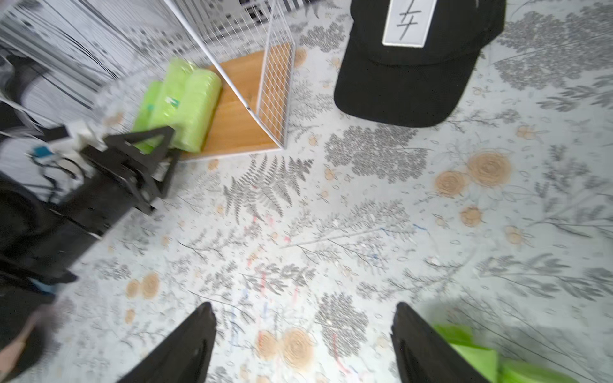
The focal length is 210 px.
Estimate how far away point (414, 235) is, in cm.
24.6
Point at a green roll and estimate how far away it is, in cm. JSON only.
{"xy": [190, 121], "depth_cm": 36.1}
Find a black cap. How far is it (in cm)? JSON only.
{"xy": [399, 85], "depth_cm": 27.3}
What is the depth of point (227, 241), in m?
0.325
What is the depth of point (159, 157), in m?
0.303
